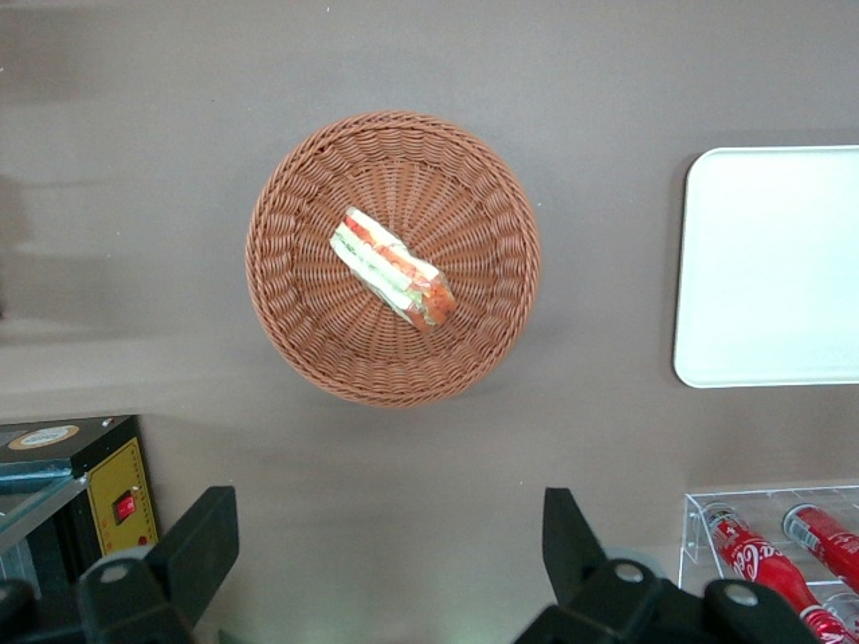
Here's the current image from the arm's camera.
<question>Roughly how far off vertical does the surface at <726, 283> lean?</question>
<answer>90 deg</answer>
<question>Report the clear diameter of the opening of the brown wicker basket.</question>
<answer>27.4 cm</answer>
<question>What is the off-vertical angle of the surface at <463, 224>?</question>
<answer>87 deg</answer>
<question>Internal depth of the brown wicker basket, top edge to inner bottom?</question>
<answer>4.7 cm</answer>
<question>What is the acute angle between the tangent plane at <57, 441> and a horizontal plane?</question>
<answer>89 deg</answer>
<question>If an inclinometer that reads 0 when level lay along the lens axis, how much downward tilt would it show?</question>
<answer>79 deg</answer>
